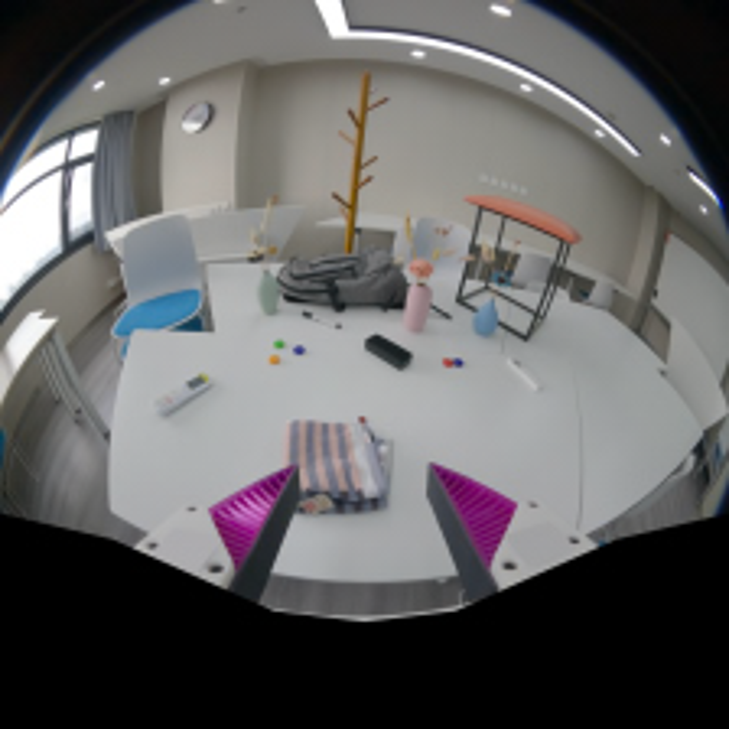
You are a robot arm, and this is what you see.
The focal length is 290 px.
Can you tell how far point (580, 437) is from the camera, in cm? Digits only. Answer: 58.6
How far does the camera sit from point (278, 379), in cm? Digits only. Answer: 66.8
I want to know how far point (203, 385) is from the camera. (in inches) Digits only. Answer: 23.5
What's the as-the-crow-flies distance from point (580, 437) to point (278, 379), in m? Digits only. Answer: 0.818
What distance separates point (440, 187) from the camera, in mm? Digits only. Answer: 2384
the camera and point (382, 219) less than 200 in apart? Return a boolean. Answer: true
